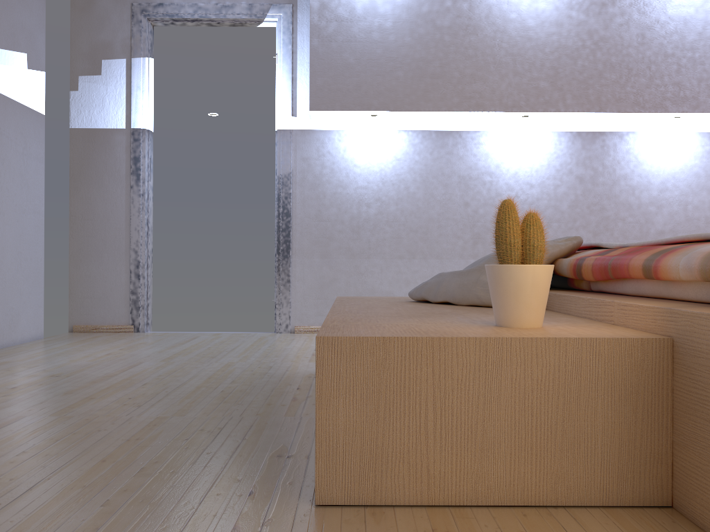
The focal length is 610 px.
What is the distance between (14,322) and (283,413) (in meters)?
2.20

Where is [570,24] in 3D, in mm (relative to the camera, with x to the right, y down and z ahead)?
(1310, -1465, 3729)

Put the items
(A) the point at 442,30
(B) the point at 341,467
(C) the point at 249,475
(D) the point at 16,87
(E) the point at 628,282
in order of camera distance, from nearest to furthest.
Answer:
(B) the point at 341,467
(C) the point at 249,475
(E) the point at 628,282
(D) the point at 16,87
(A) the point at 442,30

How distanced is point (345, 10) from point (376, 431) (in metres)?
3.21

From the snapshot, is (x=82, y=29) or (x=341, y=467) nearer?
(x=341, y=467)

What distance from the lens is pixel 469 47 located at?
373 centimetres

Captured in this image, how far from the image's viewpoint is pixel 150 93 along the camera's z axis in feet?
13.1

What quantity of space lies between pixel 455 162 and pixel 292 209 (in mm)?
1089

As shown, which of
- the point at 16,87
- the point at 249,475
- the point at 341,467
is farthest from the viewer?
the point at 16,87

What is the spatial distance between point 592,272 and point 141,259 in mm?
3024

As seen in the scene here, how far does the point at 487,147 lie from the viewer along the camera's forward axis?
13.0 feet

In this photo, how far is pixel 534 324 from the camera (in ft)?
4.18

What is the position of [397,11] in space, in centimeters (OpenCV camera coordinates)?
(26, -154, 373)

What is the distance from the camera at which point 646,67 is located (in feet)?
12.2

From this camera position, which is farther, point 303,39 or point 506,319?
point 303,39

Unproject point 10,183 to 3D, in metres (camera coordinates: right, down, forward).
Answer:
(-1.82, -0.43, 3.24)

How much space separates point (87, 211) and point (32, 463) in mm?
2904

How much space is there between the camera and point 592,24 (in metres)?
3.73

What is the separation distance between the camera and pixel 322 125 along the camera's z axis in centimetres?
395

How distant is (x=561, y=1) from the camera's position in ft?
12.2

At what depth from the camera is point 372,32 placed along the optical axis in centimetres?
373

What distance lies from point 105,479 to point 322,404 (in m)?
0.50
